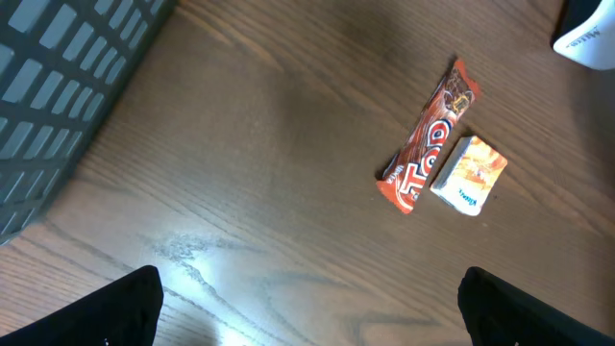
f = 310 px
Q: how far are the fingertips from the orange-and-white packet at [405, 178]?
Answer: Approx. 25.7 cm
